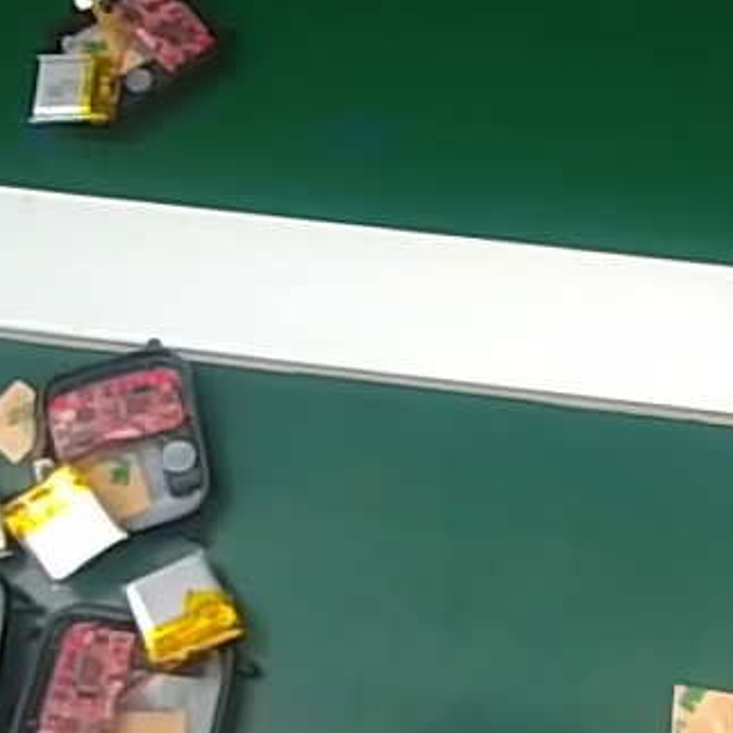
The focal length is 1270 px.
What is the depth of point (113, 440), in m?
0.286
